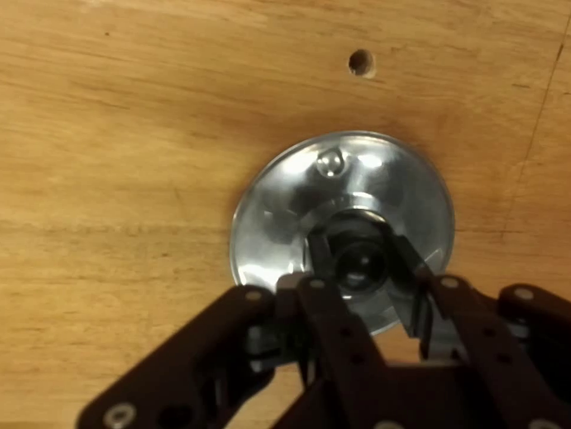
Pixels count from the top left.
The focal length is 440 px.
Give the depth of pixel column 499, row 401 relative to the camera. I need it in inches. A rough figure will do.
3 in
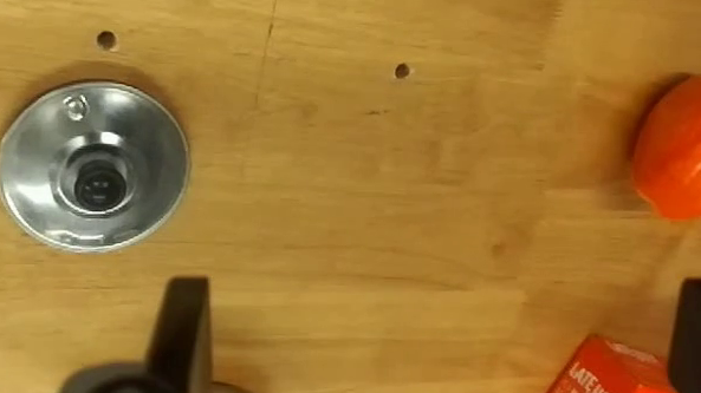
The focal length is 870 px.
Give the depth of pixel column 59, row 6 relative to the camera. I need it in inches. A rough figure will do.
15 in
